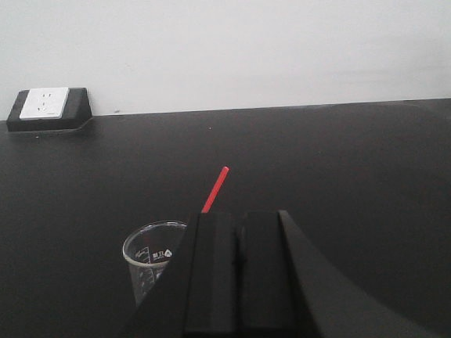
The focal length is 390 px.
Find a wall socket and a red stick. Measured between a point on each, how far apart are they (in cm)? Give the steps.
Wall socket: at (45, 102), depth ≈ 81.8 cm
Red stick: at (219, 181), depth ≈ 36.5 cm
Gap in the image plane ≈ 40.1 cm
Depth gap = 81.8 − 36.5 = 45.3 cm
Distance = √(gap in the image plane² + depth gap²) = √(40.1² + 45.3²) = 60.5 cm
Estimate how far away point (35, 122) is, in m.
0.796
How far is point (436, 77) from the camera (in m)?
0.881
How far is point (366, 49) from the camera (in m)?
0.851
